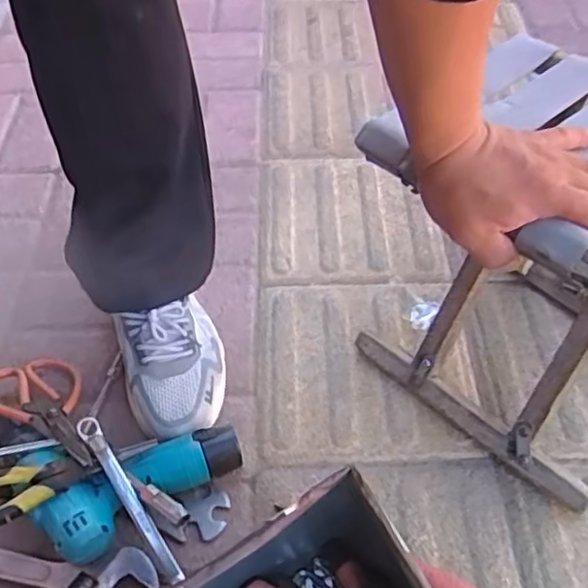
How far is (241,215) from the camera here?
884 millimetres

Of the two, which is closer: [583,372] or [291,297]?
[583,372]

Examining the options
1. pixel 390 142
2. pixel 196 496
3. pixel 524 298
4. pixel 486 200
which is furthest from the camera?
pixel 524 298

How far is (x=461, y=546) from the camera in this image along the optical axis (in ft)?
1.85

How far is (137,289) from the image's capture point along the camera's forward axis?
0.64 m

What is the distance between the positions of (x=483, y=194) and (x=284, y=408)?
0.33 meters

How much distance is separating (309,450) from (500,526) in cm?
20.0

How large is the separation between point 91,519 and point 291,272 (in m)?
0.39

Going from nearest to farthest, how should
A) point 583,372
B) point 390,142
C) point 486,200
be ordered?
point 486,200, point 390,142, point 583,372

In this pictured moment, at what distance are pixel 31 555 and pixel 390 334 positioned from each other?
439 mm

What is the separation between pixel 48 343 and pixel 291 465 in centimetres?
32.8

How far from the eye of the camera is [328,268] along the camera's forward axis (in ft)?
2.67

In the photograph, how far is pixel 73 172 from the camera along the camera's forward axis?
63.5 centimetres

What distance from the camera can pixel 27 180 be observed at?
0.93 meters

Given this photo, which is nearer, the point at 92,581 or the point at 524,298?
the point at 92,581

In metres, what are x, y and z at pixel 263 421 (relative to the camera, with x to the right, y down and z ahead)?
(-0.032, 0.138, 0.665)

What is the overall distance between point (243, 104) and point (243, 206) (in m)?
0.25

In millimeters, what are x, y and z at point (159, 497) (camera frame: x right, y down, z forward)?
(-120, 184, 555)

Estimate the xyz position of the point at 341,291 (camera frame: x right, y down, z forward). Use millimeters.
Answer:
(59, -1, 781)

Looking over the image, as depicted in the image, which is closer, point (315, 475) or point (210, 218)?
point (315, 475)

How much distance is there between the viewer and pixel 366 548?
1.761ft

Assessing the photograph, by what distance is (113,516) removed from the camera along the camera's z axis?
566mm

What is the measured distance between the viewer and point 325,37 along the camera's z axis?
1.21 meters
